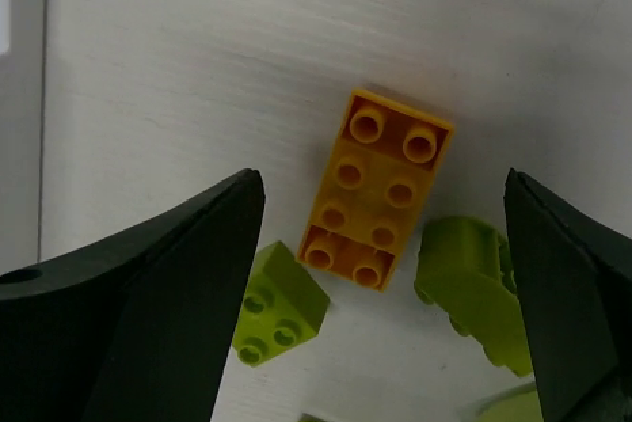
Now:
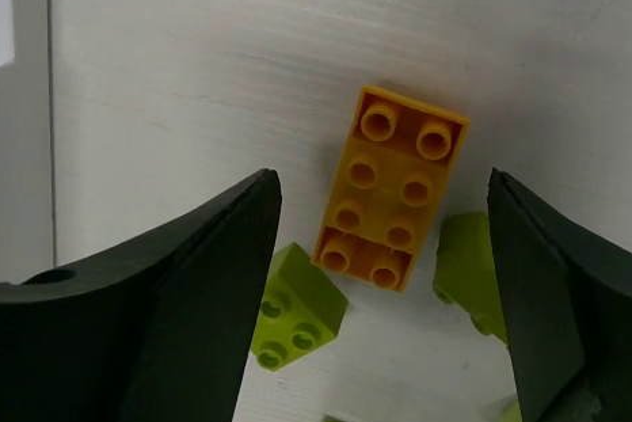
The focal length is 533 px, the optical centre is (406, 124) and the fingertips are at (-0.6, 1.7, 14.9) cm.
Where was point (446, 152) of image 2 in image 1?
[431, 156]
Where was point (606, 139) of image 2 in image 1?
[587, 148]
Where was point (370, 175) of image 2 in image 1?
[356, 176]
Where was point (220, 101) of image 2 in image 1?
[212, 99]
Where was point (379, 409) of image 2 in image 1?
[357, 408]
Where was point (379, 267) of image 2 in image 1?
[362, 267]
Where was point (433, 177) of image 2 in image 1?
[417, 180]
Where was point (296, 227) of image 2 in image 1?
[281, 225]
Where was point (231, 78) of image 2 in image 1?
[223, 76]
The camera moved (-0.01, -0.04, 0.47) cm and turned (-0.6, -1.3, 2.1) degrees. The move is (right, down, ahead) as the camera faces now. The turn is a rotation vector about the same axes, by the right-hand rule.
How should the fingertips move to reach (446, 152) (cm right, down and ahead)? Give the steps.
Match in image 1: (431, 156)
Lens distortion: small
With the camera's turn undone = (431, 156) rotated by (0.6, 1.3, -2.1) degrees = (444, 149)
Parallax in y = 149 - 152 = -3 px, too small to triangulate
Depth ≈ 14.5 cm
Right of the camera = (x - centre x) * depth / focal length = (446 - 406) * 14.5 / 533 = 1.1 cm
Down from the camera = (y - centre y) * depth / focal length = (152 - 124) * 14.5 / 533 = 0.8 cm
From the fingertips = (right, down, depth) - fingertips = (1.1, 0.8, 14.5) - (-0.6, 1.7, 14.9) = (1.7, -0.9, -0.4) cm
If I closed now, would that point be between the fingertips? yes
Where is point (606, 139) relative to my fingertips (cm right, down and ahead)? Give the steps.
Match in image 1: (587, 148)
Lens distortion: small
With the camera's turn undone = (587, 148) rotated by (0.6, 1.3, -2.1) degrees = (601, 136)
Parallax in x = 601 - 606 = -5 px, too small to triangulate
Depth ≈ 16.3 cm
Right of the camera = (x - centre x) * depth / focal length = (606 - 406) * 16.3 / 533 = 6.1 cm
Down from the camera = (y - centre y) * depth / focal length = (139 - 124) * 16.3 / 533 = 0.5 cm
From the fingertips = (right, down, depth) - fingertips = (6.1, 0.5, 16.3) - (-0.6, 1.7, 14.9) = (6.7, -1.2, 1.4) cm
If I closed now, would that point be between the fingertips? no
